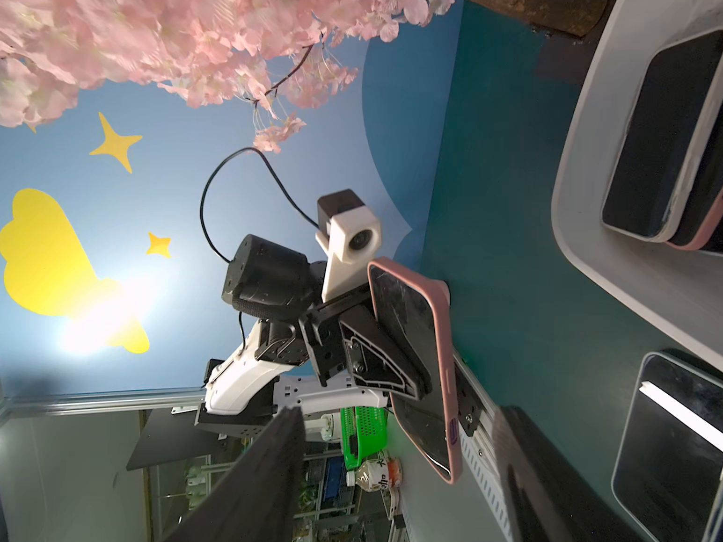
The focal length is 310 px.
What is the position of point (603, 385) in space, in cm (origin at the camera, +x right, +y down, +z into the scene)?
(25.9, 11.4, 32.0)

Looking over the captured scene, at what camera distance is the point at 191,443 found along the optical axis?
0.88 metres

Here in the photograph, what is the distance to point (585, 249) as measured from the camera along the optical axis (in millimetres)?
271

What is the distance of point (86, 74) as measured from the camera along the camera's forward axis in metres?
0.25

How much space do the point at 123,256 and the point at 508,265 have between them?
82.5 centimetres

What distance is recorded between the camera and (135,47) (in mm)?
233

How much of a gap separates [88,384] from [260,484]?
104.7 centimetres

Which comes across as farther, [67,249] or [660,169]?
[67,249]

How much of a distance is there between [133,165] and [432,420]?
0.79 m

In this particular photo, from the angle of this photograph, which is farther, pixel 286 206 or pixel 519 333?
pixel 286 206

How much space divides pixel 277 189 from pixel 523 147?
53.9 centimetres

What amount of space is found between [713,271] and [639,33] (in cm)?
19.3

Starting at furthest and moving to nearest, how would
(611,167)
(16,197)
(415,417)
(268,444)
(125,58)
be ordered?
(16,197)
(611,167)
(125,58)
(415,417)
(268,444)

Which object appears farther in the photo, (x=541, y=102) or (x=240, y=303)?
(x=541, y=102)

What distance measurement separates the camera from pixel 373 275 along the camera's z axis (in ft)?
0.69

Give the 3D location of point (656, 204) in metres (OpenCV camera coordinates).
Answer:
(0.237, -0.049, 0.229)

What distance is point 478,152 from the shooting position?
0.57 meters

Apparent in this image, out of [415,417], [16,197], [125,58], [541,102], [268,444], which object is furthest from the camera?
[16,197]

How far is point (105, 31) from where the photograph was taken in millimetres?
224

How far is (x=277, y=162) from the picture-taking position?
74.0 centimetres

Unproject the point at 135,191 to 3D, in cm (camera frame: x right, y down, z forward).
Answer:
(-48.8, -16.3, 72.6)

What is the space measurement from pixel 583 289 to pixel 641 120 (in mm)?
172

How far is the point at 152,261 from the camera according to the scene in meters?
0.78
